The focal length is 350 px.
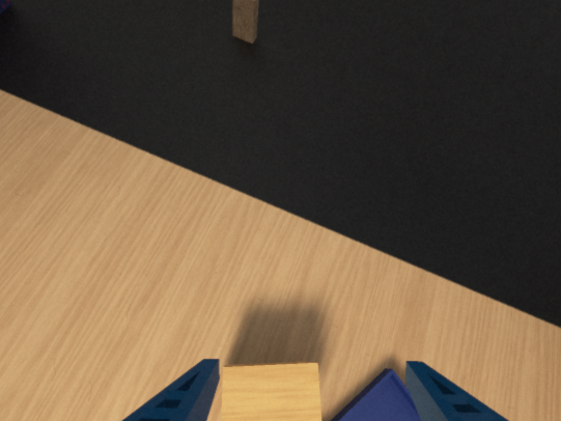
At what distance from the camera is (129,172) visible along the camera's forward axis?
353 millimetres

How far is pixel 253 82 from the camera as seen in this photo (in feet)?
4.745

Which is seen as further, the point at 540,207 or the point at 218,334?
the point at 540,207

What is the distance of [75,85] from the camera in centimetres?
133.4

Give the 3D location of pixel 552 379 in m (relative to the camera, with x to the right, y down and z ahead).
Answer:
(0.258, 0.161, 0.324)

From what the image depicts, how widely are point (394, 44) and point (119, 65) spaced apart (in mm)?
1241

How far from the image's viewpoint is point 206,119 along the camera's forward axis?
1347mm

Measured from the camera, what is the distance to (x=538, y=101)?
1.615m

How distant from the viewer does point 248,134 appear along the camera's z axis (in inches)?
52.95

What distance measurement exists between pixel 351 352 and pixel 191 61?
1.430 meters

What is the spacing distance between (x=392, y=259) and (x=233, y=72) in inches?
51.60

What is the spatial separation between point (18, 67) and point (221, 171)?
2.891ft

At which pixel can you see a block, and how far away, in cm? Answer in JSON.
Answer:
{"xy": [270, 397], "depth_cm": 23.6}

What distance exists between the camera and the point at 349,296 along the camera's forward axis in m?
0.331

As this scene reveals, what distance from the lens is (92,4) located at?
150.2 centimetres

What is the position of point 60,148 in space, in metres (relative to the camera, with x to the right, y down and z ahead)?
(-0.222, -0.062, 0.354)
